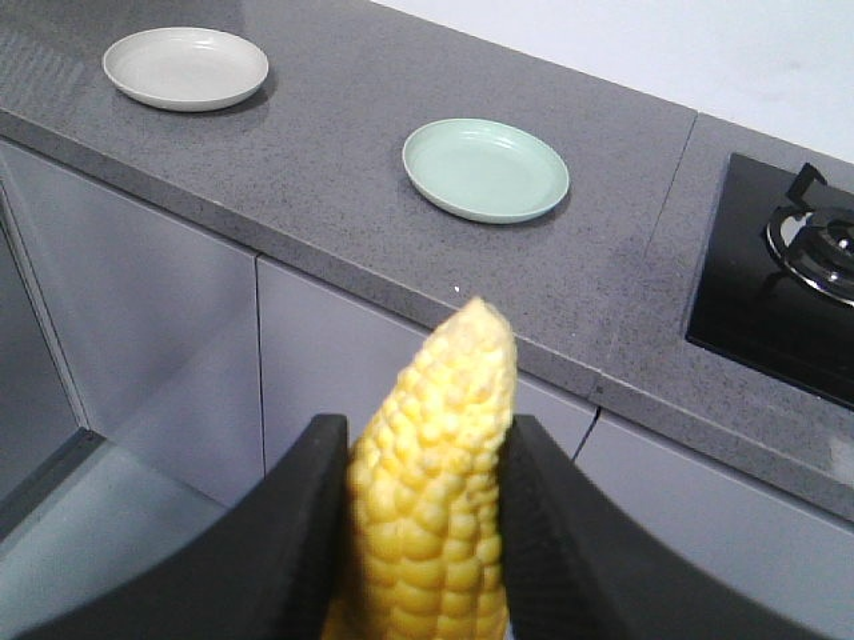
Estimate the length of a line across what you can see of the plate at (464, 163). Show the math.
Real size ≈ 19.6 cm
Edges: (405, 144), (563, 197)
Size in the image = √((563 − 405)² + (197 − 144)²) = 167 px
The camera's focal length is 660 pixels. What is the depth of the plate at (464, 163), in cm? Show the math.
Distance = focal length × real size ÷ size in the image = 660 × 19.6 ÷ 167 = 77.5 cm
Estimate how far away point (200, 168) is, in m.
0.733
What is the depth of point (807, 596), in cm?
67.5
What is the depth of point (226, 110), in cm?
82.1
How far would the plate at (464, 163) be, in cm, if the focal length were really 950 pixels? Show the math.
Distance = focal length × real size ÷ size in the image = 950 × 19.6 ÷ 167 = 111.5 cm
